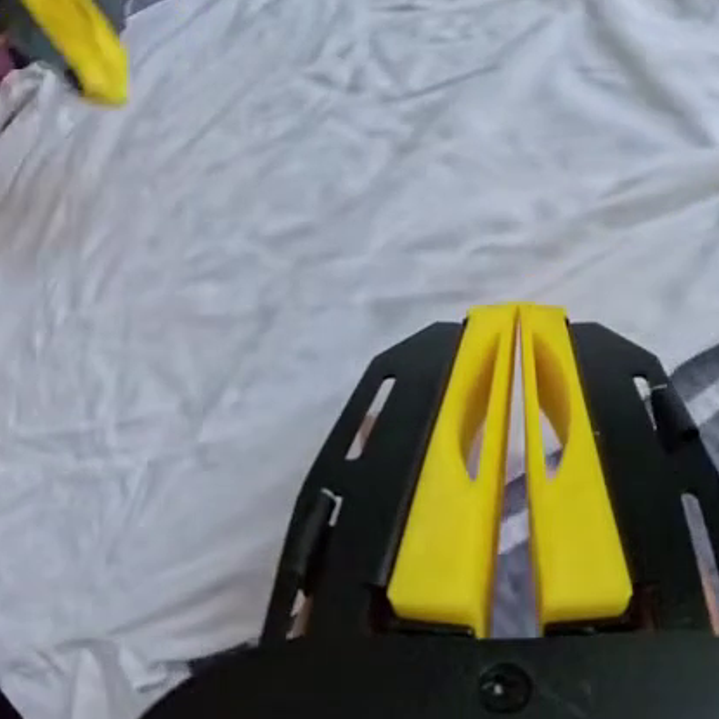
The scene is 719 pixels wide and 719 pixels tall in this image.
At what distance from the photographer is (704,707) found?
0.117ft

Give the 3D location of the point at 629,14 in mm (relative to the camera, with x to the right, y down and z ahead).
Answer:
(150, -216, 219)

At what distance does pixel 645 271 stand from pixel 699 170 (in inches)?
2.58

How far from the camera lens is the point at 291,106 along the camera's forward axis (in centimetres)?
30.1

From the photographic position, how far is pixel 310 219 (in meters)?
0.27

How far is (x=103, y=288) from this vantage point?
327 millimetres

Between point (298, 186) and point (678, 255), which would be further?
point (298, 186)

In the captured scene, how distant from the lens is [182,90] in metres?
0.36

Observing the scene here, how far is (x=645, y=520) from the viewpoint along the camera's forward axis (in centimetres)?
6.0

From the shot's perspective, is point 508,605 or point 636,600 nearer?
point 636,600

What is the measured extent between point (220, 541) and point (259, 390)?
3.07 inches

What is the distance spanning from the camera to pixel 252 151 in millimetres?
302

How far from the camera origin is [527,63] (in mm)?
237

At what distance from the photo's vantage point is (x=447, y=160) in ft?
0.79

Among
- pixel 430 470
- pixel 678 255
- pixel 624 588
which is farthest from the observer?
pixel 678 255

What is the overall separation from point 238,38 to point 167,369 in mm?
267

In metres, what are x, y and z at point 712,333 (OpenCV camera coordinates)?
(0.146, -0.009, 0.166)

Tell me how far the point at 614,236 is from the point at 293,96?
0.23m

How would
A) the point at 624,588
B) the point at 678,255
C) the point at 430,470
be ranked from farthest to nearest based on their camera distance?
1. the point at 678,255
2. the point at 430,470
3. the point at 624,588

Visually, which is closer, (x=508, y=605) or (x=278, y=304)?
(x=508, y=605)

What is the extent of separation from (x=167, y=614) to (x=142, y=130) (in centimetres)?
33.6

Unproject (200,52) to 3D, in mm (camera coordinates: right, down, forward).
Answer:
(-154, -247, 369)

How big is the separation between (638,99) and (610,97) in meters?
0.02
